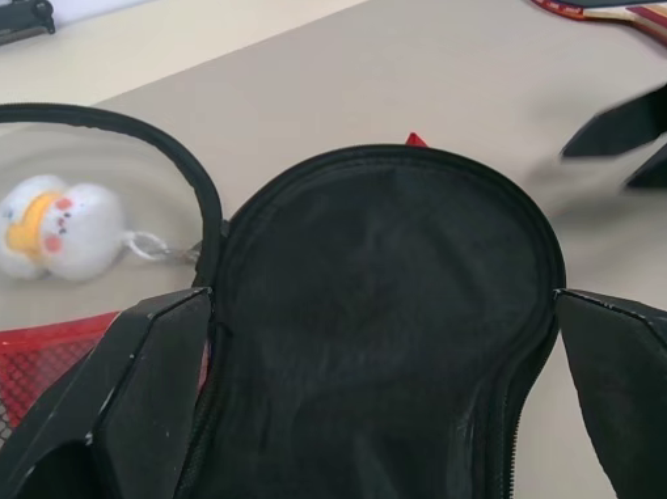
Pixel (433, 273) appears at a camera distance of 25.3 cm.
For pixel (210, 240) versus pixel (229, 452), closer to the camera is pixel (229, 452).
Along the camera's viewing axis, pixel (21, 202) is 25.1 cm out.
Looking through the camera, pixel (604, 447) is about 8.2 cm away.
